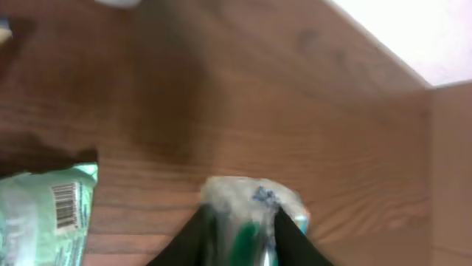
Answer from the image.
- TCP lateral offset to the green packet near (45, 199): 10 cm to the left
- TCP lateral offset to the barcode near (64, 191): 10 cm to the left
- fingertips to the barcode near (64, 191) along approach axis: 4 cm
